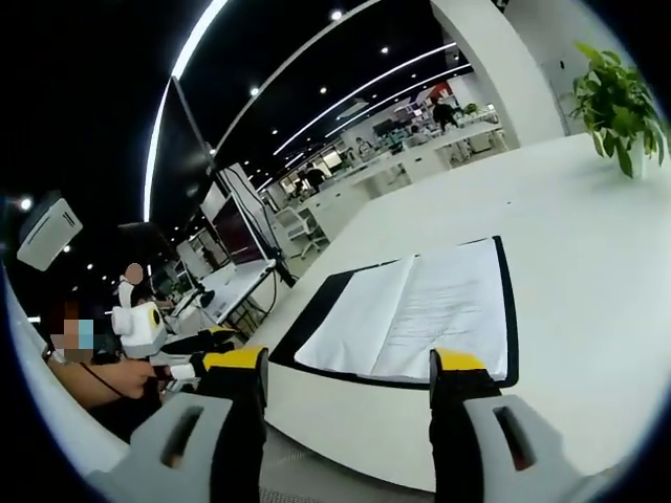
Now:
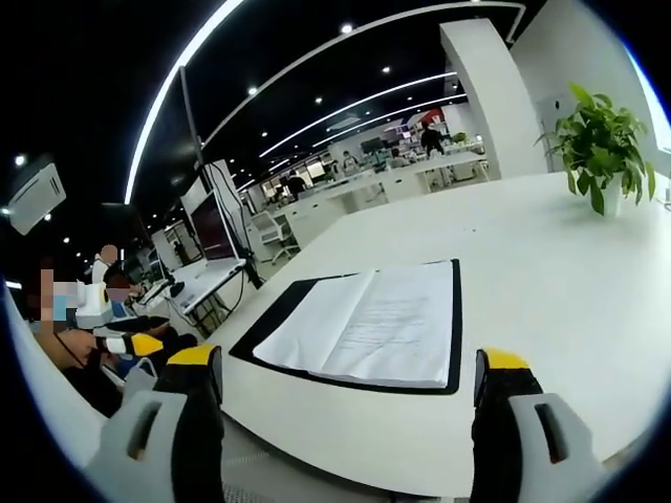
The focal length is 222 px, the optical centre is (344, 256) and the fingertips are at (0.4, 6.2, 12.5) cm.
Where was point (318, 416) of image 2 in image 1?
[371, 423]
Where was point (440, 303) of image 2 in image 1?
[491, 285]
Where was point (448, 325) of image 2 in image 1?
[501, 309]
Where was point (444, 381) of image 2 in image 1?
[503, 373]
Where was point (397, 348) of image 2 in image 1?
[451, 340]
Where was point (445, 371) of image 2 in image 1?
[504, 361]
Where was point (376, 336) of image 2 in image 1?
[427, 329]
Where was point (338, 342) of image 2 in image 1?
[386, 339]
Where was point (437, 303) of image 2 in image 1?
[488, 285]
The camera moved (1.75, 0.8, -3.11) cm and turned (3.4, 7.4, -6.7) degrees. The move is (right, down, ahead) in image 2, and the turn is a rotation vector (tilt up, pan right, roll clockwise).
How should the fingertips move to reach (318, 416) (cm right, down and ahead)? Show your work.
Match in image 1: (371, 423)
Lens distortion: too large to triangulate
Estimated depth ≈ 24.0 cm
Right of the camera ≈ -3.6 cm
Down from the camera ≈ 21.6 cm
Offset = (right, down, depth) - fingertips = (-3.6, 21.6, 24.0) - (0.4, 6.2, 12.5) = (-4.0, 15.4, 11.5) cm
Is that point where the fingertips would close? no
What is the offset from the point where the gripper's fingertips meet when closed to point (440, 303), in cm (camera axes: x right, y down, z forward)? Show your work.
Match in image 1: (491, 285)
Lens distortion: too large to triangulate
Estimated depth ≈ 34.1 cm
Right of the camera ≈ 16.1 cm
Down from the camera ≈ 7.9 cm
Offset = (right, down, depth) - fingertips = (16.1, 7.9, 34.1) - (0.4, 6.2, 12.5) = (15.7, 1.7, 21.6) cm
Is that point where the fingertips would close? no
